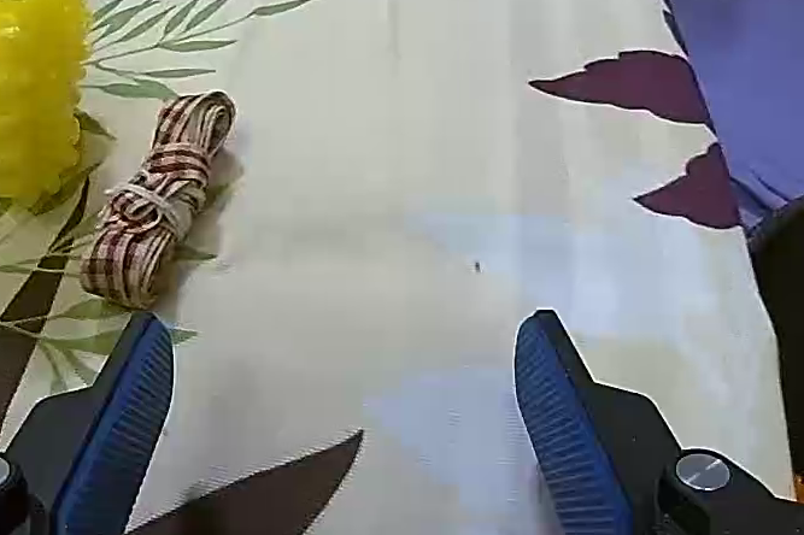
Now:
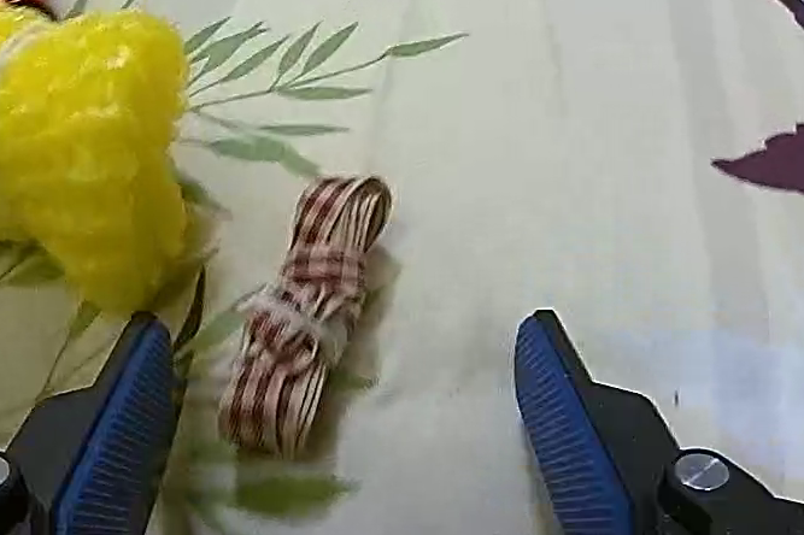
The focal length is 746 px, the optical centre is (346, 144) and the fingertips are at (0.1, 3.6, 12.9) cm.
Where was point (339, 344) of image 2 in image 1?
[182, 219]
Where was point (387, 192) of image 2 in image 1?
[231, 104]
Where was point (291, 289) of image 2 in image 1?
[145, 175]
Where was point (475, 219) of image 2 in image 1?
[313, 132]
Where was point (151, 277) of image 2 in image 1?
[49, 183]
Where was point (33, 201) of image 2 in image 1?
out of view
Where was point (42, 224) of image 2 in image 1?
out of view
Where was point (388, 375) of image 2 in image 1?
[227, 249]
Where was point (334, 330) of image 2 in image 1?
[177, 206]
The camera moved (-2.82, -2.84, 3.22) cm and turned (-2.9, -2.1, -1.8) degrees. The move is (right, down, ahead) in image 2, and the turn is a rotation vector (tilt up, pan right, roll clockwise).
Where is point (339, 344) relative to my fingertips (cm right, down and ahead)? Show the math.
In image 1: (182, 219)
Lens distortion: small
Corrected for the turn = (182, 219) rotated by (2.9, 2.1, 1.8) degrees = (209, 176)
Disparity in y = 176 - 344 = -168 px
Pixels from centre = 176 - 144 = 32 px
Depth = (focal length * move down - pixels from centre * move ahead) / disparity = (746 * (-2.84) - 32 * 3.22) / (-168) = (-2118.64 - 103.04) / (-168) = -2221.68 / (-168) = 13.2 cm
Right of the camera = (x - centre x) * depth / focal length = (339 - 346) * 13.2 / 746 = -0.1 cm
Down from the camera = (y - centre y) * depth / focal length = (344 - 144) * 13.2 / 746 = 3.5 cm
Offset = (right, down, depth) - fingertips = (-0.1, 3.5, 13.2) - (0.1, 3.6, 12.9) = (-0.2, -0.1, 0.3) cm
Would the fingertips close on that exact spot? yes
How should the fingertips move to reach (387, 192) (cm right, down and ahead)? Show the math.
In image 1: (231, 104)
Lens distortion: small
Corrected for the turn = (231, 104) rotated by (2.9, 2.1, 1.8) degrees = (260, 63)
Disparity in y = 63 - 192 = -129 px
Pixels from centre = 63 - 144 = -81 px
Depth = (focal length * move down - pixels from centre * move ahead) / disparity = (746 * (-2.84) - (-81) * 3.22) / (-129) = (-2118.64 - (-260.82)) / (-129) = -1857.82 / (-129) = 14.4 cm
Right of the camera = (x - centre x) * depth / focal length = (387 - 346) * 14.4 / 746 = 0.8 cm
Down from the camera = (y - centre y) * depth / focal length = (192 - 144) * 14.4 / 746 = 0.9 cm
Offset = (right, down, depth) - fingertips = (0.8, 0.9, 14.4) - (0.1, 3.6, 12.9) = (0.7, -2.7, 1.5) cm
Would the fingertips close on that exact spot? no
